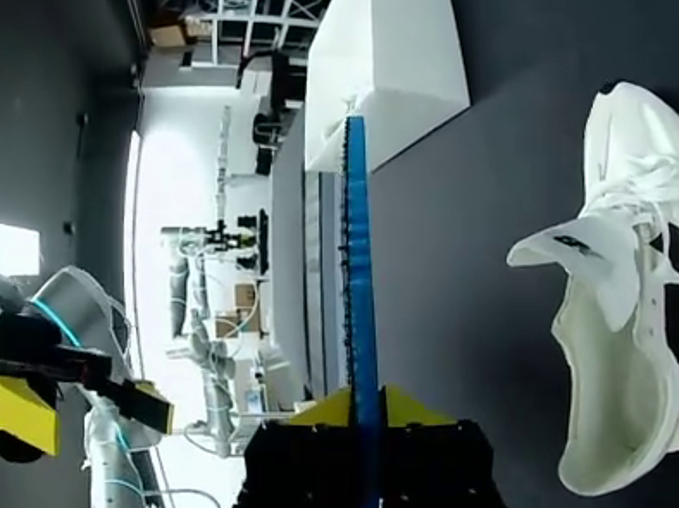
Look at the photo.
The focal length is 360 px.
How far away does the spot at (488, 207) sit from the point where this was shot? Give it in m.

0.410 metres

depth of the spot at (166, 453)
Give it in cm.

414.0 centimetres

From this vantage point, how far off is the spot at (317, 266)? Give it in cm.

128.1 centimetres

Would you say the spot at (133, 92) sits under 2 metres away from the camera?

no

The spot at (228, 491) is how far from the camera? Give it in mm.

4253 millimetres

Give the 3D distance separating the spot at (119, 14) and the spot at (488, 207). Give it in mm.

4812 millimetres

